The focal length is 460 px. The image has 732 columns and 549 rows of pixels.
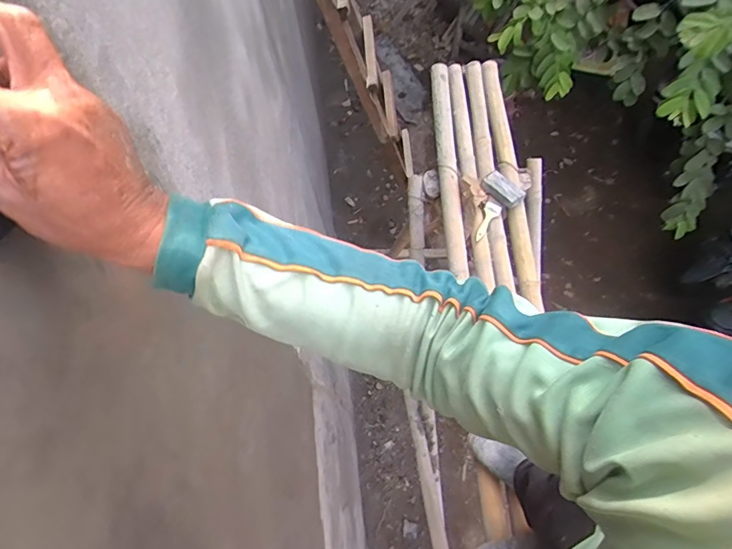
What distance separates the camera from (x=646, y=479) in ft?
0.69

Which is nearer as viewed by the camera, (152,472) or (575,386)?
(575,386)

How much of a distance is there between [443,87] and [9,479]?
5.918 ft

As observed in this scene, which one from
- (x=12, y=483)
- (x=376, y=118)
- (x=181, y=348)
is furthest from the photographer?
(x=376, y=118)

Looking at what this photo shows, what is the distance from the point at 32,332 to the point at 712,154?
2.50 m

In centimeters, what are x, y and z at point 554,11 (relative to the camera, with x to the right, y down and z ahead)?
(89.7, -125.7, 221.4)

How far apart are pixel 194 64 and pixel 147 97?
0.826ft

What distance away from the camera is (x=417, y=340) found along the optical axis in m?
0.34

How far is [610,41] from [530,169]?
2.839 feet

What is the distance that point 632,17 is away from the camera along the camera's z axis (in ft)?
7.19

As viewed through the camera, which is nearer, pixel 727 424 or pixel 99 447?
pixel 727 424

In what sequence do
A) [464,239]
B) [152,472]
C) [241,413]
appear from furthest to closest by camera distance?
[464,239] → [241,413] → [152,472]

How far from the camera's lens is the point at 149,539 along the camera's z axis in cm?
46.7

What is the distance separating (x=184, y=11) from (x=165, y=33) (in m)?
0.14

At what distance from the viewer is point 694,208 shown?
2105mm

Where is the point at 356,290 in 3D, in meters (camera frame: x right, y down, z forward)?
(-0.006, 0.012, 0.326)

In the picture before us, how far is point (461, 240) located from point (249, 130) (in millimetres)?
826

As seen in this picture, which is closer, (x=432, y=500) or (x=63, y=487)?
(x=63, y=487)

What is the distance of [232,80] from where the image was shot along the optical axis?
1.03 m

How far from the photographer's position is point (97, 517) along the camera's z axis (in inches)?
15.05

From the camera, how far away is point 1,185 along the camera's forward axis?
0.25 metres

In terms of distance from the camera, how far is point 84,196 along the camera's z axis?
0.26 meters

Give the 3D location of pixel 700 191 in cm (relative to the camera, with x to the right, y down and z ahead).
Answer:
(148.1, -36.8, 205.6)
